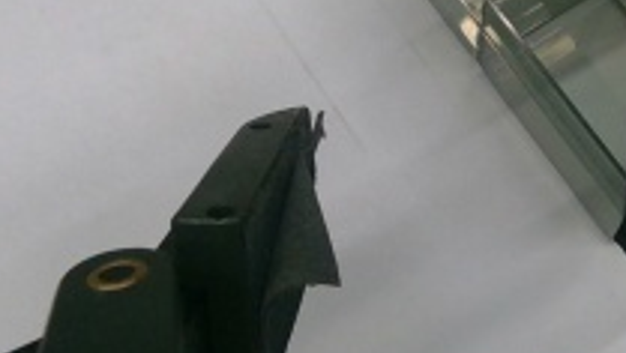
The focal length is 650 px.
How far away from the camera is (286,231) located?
0.298ft

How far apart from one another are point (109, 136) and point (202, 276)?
13.0cm

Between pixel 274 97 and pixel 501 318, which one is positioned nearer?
pixel 501 318

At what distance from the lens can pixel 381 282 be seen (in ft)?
0.567

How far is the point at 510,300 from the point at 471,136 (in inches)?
1.81

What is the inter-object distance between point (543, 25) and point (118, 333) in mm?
156

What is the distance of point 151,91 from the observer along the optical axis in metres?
0.197

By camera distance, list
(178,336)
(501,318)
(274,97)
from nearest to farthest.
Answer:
1. (178,336)
2. (501,318)
3. (274,97)

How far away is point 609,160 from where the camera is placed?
129 mm

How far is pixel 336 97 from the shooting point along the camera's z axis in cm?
18.8

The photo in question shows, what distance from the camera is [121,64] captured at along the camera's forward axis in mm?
201

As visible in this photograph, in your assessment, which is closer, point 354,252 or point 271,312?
point 271,312

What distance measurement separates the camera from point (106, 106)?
199 millimetres

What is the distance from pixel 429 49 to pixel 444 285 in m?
0.068

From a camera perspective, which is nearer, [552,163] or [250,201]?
[250,201]

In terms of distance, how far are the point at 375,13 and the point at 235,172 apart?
12.1cm

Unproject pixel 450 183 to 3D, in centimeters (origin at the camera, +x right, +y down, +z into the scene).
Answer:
(3.8, 0.2, 17.6)

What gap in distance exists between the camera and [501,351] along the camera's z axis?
163mm

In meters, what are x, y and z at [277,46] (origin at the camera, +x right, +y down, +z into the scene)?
(-0.010, -0.039, 0.195)

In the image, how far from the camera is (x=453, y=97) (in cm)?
18.2

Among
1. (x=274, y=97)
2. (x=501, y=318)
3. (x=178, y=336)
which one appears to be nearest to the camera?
(x=178, y=336)

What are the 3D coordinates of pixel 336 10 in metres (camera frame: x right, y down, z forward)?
(0.008, -0.050, 0.195)
